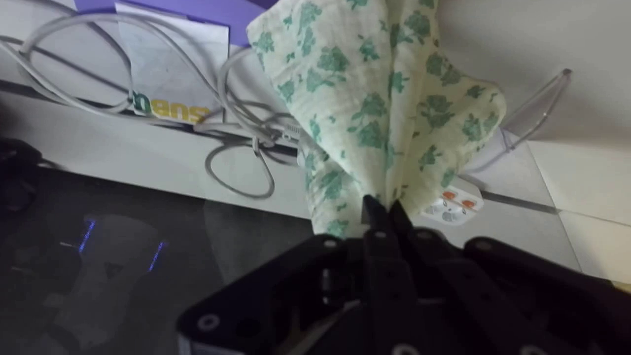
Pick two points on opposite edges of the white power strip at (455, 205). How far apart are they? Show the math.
Actual size ~ 8.4 cm
Edge pixels: (440, 222), (475, 186)
Apparent size = sqrt((475 - 440)**2 + (222 - 186)**2) = 50 px
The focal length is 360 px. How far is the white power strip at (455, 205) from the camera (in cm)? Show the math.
Distance from the camera = focal length * actual size / apparent size = 360 * 8.4 / 50 = 60.5 cm
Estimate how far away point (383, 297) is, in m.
0.088
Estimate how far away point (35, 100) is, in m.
0.514
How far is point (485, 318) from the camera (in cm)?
8.0
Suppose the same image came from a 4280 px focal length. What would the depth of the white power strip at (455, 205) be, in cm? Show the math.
Distance from the camera = focal length * actual size / apparent size = 4280 * 8.4 / 50 = 719.0 cm
